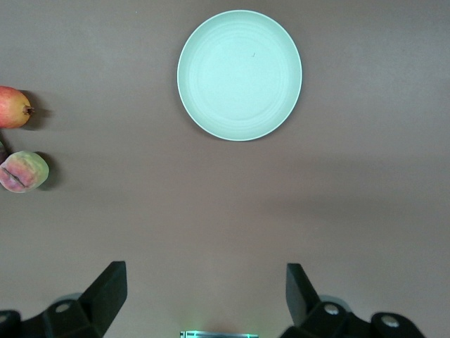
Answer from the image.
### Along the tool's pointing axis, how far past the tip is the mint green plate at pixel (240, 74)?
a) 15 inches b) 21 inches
a

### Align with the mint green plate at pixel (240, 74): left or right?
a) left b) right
b

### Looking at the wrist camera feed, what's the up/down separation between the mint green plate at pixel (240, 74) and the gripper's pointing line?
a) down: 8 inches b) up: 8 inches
b

